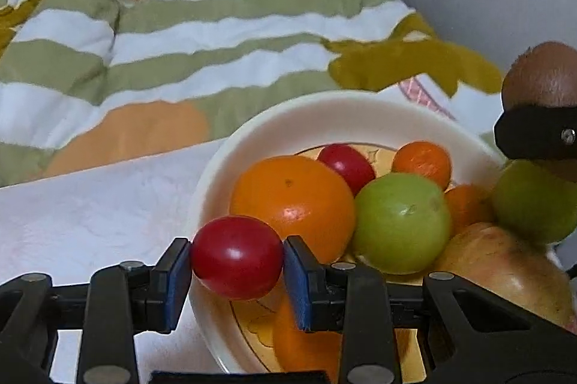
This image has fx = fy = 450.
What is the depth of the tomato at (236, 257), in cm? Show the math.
Real size ≈ 2.9 cm
Edges: (234, 301), (239, 216)
Size in pixels = √((239 - 234)² + (301 - 216)²) = 85 px
Depth = focal length × real size / size in pixels = 450 × 2.9 / 85 = 15.4 cm
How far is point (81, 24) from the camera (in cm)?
56.7
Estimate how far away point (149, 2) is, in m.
0.68
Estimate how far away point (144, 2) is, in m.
0.67
